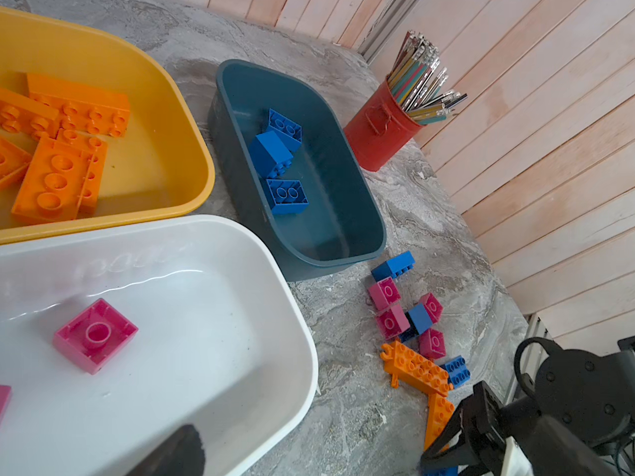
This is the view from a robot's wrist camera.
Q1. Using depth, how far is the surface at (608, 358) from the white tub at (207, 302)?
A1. Around 31.8 cm.

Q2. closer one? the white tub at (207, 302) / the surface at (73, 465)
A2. The surface at (73, 465).

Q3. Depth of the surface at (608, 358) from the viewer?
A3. Around 20.7 cm.

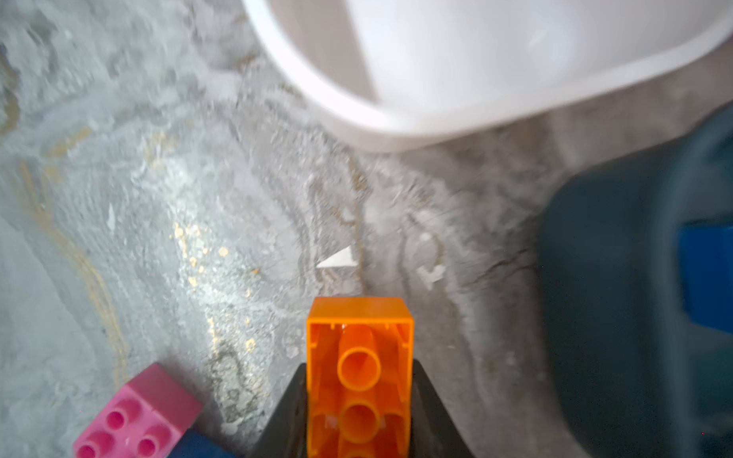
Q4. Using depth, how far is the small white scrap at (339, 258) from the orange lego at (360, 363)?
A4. Around 6.1 cm.

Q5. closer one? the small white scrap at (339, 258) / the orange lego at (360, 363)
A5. The orange lego.

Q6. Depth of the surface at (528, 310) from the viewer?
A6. Around 14.8 cm.

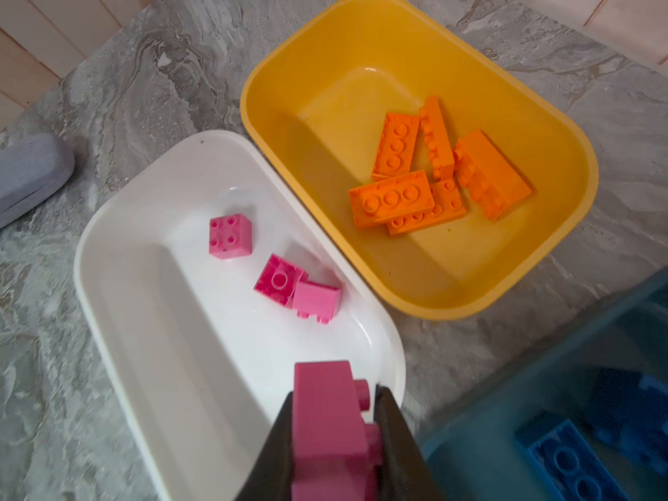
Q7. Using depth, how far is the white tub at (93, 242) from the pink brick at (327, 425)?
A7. Around 23.9 cm.

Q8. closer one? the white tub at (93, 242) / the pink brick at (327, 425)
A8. The pink brick.

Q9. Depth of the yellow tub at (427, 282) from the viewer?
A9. Around 22.6 cm.

